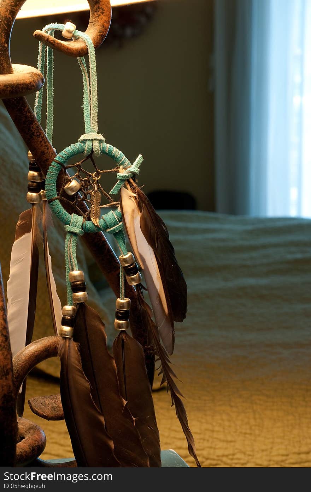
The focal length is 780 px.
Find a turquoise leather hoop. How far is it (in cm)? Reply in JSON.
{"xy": [52, 192], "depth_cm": 45.9}
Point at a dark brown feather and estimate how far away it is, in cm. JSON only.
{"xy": [19, 232], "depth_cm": 50.3}
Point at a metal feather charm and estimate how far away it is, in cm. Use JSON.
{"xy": [95, 204], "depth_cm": 46.5}
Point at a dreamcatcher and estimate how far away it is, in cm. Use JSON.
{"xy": [80, 329], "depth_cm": 45.9}
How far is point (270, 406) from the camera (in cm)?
72.8
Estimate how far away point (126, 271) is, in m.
0.467
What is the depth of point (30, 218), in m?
0.501
